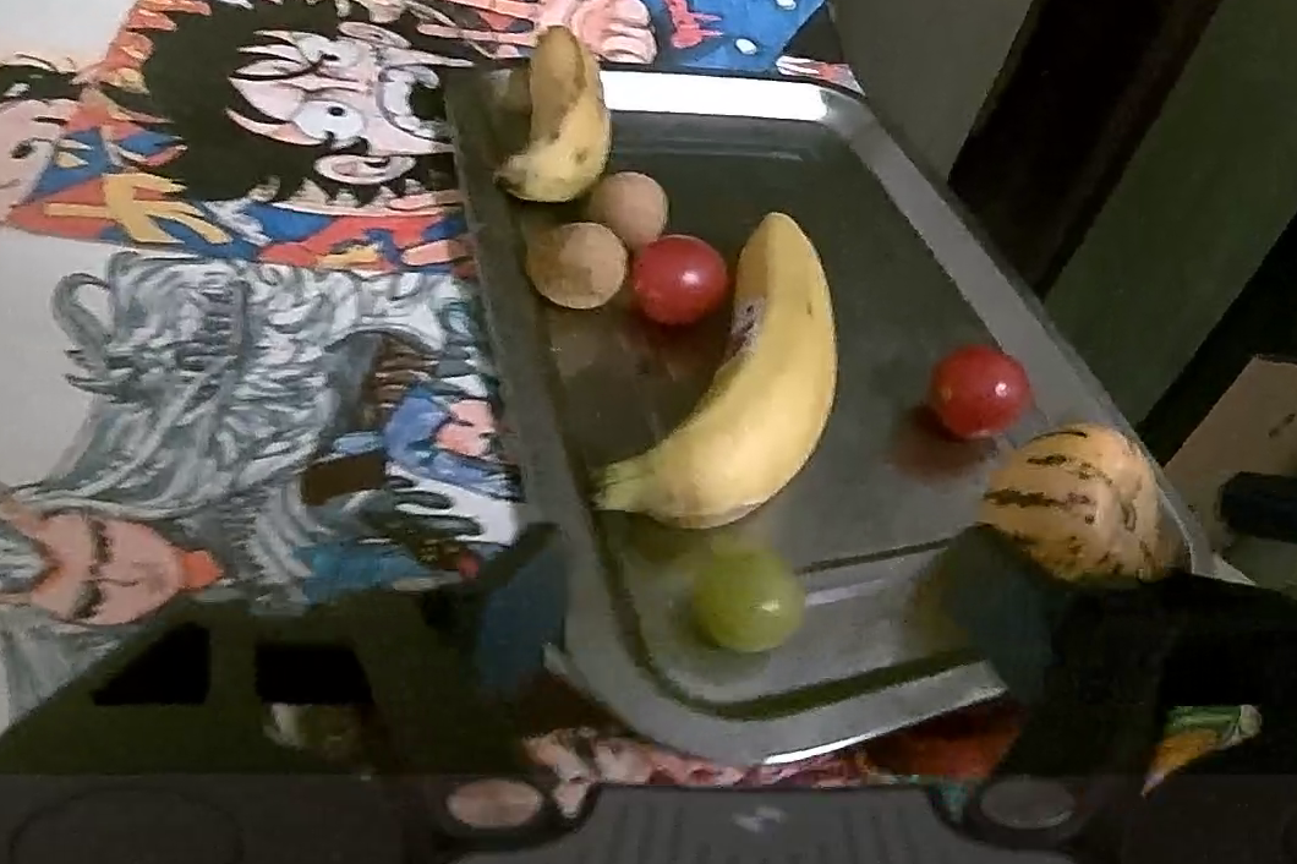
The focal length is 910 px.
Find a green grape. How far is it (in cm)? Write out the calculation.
Pixel: (748, 600)
Opposite edges: (688, 590), (805, 607)
Size in pixels = √((805 - 688)² + (607 - 590)²) = 118 px
Physical size ≈ 2.7 cm
Depth = focal length · physical size / size in pixels = 910 · 2.7 / 118 = 20.8 cm
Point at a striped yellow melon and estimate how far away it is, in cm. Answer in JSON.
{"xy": [1078, 502], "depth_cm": 21.1}
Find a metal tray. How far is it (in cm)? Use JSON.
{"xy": [876, 196], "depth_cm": 39.0}
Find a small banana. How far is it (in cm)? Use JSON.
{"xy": [558, 129], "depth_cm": 30.8}
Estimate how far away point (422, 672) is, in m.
0.076
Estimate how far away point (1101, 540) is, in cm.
20.9
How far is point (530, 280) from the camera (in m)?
0.277
